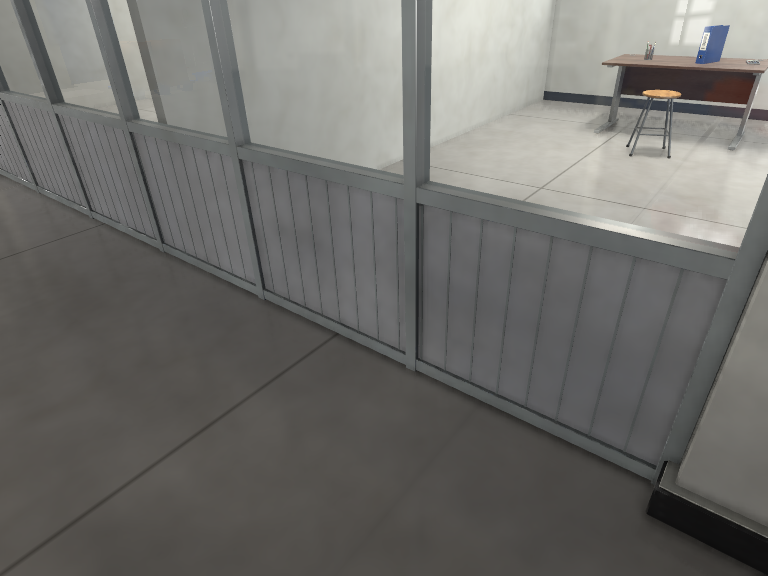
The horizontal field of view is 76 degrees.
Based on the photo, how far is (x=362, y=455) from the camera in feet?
5.905

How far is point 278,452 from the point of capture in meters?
1.824

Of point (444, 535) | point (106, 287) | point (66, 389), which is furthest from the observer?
point (106, 287)

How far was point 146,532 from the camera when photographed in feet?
5.145

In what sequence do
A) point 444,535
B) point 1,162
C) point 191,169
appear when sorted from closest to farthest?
point 444,535, point 191,169, point 1,162

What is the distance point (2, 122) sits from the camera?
13.902 ft

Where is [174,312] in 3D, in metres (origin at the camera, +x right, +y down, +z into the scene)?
(-1.127, 0.132, 2.657)

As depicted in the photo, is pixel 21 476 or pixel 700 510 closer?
pixel 700 510

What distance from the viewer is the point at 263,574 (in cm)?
144.3

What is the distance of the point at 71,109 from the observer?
322.9 cm

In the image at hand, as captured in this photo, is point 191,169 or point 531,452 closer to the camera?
point 531,452

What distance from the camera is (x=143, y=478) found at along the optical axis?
174.5cm

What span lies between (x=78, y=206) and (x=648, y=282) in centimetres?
409.6

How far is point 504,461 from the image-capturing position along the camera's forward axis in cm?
175.7

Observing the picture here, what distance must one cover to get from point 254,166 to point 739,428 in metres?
2.060

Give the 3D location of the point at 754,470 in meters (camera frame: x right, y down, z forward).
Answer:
(0.997, 0.491, 1.329)

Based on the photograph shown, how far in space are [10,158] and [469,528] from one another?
512.4cm

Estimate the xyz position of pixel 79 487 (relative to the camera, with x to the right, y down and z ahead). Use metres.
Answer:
(-1.061, 0.695, 1.721)

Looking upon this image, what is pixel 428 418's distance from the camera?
76.53 inches

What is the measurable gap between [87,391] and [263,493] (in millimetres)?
1024

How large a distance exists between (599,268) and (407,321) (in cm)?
83.3

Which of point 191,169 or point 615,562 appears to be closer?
point 615,562

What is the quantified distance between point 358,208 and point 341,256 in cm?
28.0
